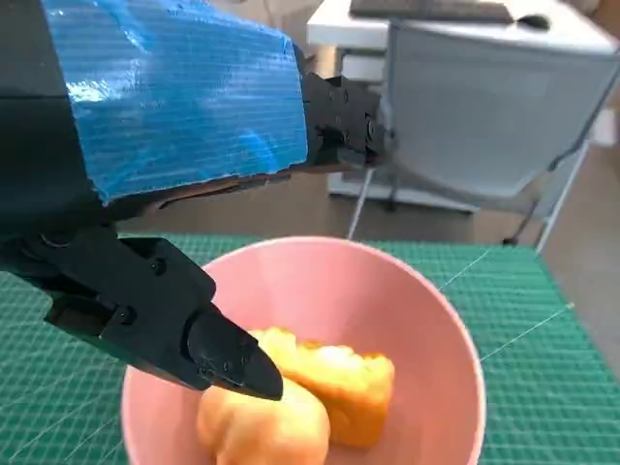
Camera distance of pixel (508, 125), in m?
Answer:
Its depth is about 0.84 m.
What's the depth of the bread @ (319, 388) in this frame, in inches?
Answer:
I'd say 9 in.
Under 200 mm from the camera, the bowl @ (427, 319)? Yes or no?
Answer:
No.
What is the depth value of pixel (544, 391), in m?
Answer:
About 0.30 m from the camera.
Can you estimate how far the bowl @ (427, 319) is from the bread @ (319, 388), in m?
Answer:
It comes to 0.09 m.
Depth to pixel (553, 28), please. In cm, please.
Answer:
The depth is 94 cm.
